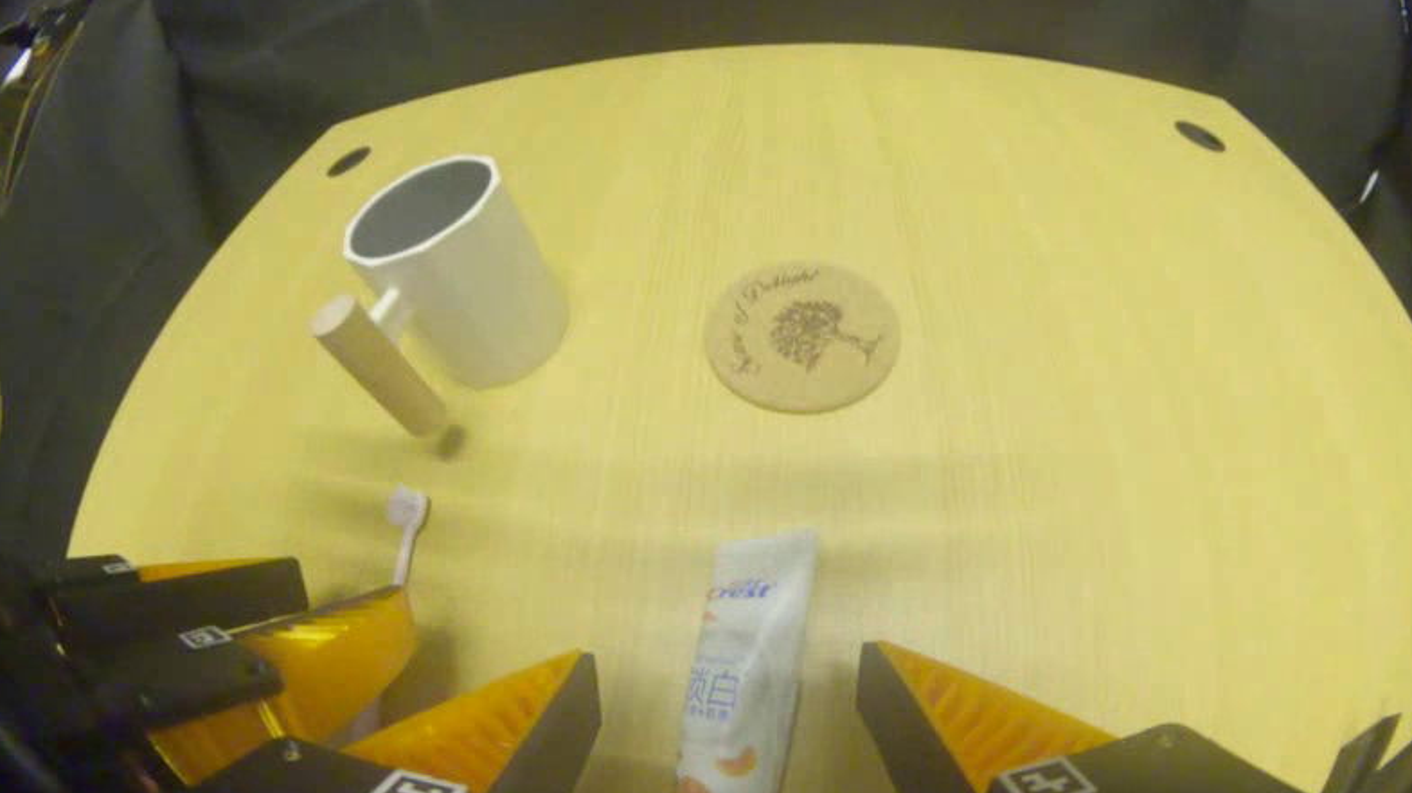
<question>Could you work out the distance between the round cork coaster at column 803, row 333 and the white cup at column 443, row 252?
[A] 4.4 centimeters
[B] 8.2 centimeters
[C] 2.3 centimeters
[D] 15.5 centimeters</question>
<answer>D</answer>
<question>How broad is the round cork coaster at column 803, row 333?
[A] 6.2 centimeters
[B] 8.8 centimeters
[C] 4.4 centimeters
[D] 3.1 centimeters</question>
<answer>B</answer>
<question>Which is nearer to us in this shot, the round cork coaster at column 803, row 333 or the white cup at column 443, row 252?
[A] the white cup
[B] the round cork coaster</question>
<answer>A</answer>
